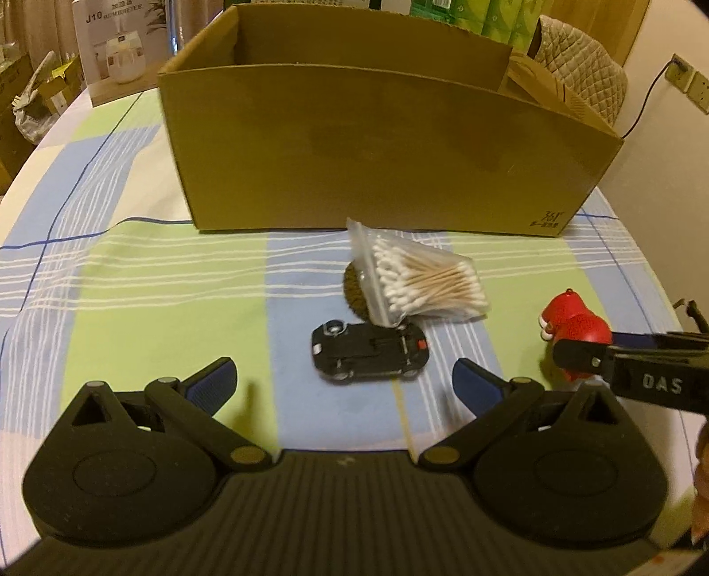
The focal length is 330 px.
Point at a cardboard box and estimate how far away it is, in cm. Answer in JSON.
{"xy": [304, 117], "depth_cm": 16.3}
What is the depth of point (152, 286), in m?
0.201
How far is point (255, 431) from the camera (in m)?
0.161
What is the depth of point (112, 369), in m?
0.164
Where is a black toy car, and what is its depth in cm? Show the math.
Pixel: (345, 351)
Opposite edges: (311, 350), (428, 350)
Size in the image = 428 - 311 = 117 px
Actual size ≈ 6.5 cm
Depth = focal length * actual size / size in the image = 330 * 6.5 / 117 = 18.3 cm
